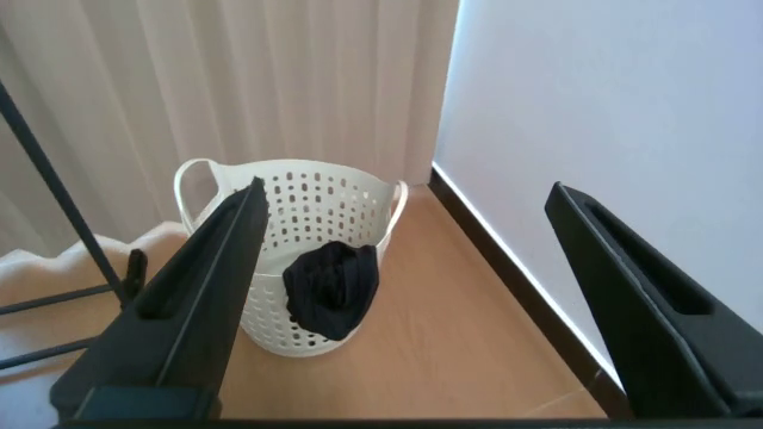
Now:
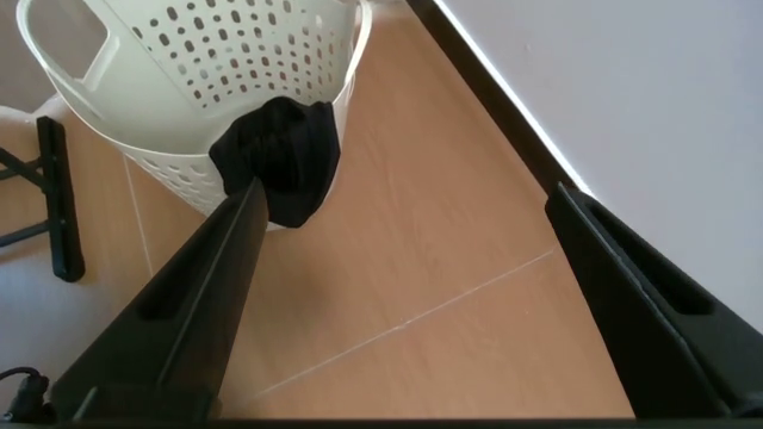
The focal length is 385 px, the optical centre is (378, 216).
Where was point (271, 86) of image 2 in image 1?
[319, 238]
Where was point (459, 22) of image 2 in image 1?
[470, 201]
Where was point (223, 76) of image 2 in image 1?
[284, 228]
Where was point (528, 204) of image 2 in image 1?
[536, 354]
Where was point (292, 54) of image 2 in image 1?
[341, 215]
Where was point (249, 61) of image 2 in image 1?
[306, 218]
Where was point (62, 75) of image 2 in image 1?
[187, 216]
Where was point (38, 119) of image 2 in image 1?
[132, 251]
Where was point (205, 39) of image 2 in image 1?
[278, 201]
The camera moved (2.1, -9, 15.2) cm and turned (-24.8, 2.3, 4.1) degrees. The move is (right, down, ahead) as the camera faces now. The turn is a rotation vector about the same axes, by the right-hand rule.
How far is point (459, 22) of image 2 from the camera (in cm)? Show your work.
Same point in image 1: (470, 201)
Lens distortion: small
Without the rotation = (470, 201) rotated by (24.8, -2.3, -4.1) degrees = (456, 14)
Disparity in y = 14 - 22 = -8 px, too small to triangulate
Depth ~ 92.4 cm
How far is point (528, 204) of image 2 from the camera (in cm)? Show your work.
Same point in image 1: (536, 354)
Lens distortion: small
Without the rotation = (536, 354) rotated by (24.8, -2.3, -4.1) degrees = (514, 171)
Disparity in y = 171 - 204 = -33 px
Pixels from centre = 171 - 216 = -45 px
Depth = (focal length * move down - pixels from centre * move ahead) / disparity = (385 * (-9) - (-45) * 15.2) / (-33) = (-3465 - (-684)) / (-33) = -2781 / (-33) = 84.3 cm
